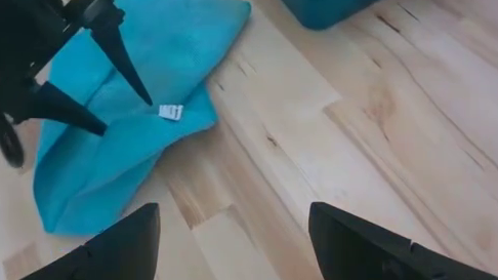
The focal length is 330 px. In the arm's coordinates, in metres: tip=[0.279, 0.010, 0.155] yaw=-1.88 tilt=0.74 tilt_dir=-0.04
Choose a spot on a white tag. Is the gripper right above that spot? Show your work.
White tag: at (171, 113)
Going straight down, the gripper lands at: (265, 252)
Gap right in the image ≈ -0.074 m
Gap up in the image ≈ 0.118 m
Image right, in the arm's axes = (cos(yaw), sin(yaw)) = (cos(-1.88), sin(-1.88)) = (-0.304, -0.953)
Image up, in the arm's axes = (-sin(yaw), cos(yaw)) = (0.953, -0.304)
Move = gap right × image right + gap up × image up = -0.074 × (-0.304, -0.953) + 0.118 × (0.953, -0.304) = (0.135, 0.035) m
Goal = tip + move = (0.279, 0.010) + (0.135, 0.035) = (0.414, 0.045) m
Distance to move = √(0.135² + 0.035²) = 0.139 m
Lined up (within 0.02 m)? 0.139 ≥ 0.02, so no
